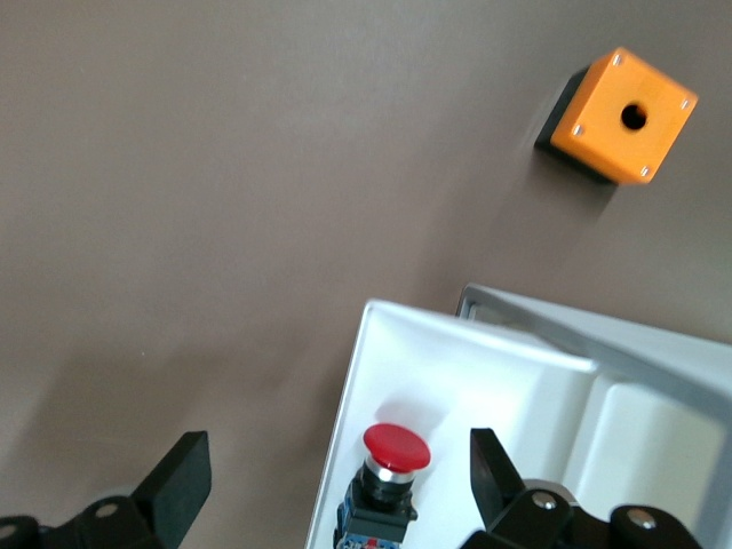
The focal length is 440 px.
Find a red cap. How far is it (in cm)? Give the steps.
Pixel: (396, 447)
Edges: (366, 431), (426, 466)
Apparent size = √((426 - 366)² + (466 - 431)²) = 69 px
Actual size ≈ 3.7 cm
Depth = focal length · actual size / apparent size = 440 · 3.7 / 69 = 23.6 cm
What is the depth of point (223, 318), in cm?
39.5
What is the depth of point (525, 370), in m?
0.257
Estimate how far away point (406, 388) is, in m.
0.257
